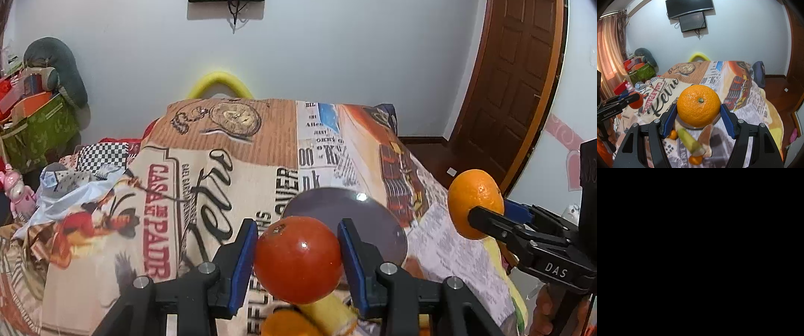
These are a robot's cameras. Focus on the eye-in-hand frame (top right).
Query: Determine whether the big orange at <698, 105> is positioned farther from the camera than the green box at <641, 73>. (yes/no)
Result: no
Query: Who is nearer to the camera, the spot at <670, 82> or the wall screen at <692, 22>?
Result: the spot at <670, 82>
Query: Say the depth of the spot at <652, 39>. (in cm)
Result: 118.8 centimetres
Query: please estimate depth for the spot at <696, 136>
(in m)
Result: 0.219 metres
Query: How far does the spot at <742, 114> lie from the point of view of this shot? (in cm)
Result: 24.8 centimetres
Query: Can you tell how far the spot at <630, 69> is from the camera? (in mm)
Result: 1131 millimetres
